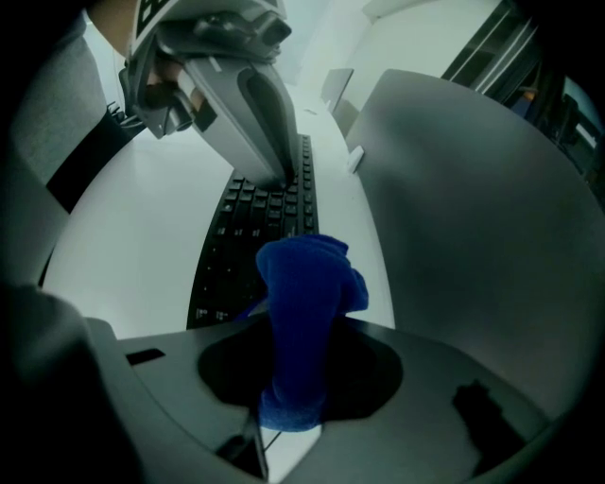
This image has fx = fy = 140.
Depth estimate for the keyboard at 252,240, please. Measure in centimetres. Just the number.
14.8

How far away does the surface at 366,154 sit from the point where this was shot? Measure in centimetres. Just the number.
27.2

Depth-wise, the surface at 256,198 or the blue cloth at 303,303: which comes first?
blue cloth at 303,303

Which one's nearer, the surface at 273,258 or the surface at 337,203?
surface at 273,258

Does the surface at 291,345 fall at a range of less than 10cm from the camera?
Yes.

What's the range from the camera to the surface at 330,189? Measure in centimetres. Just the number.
26.4

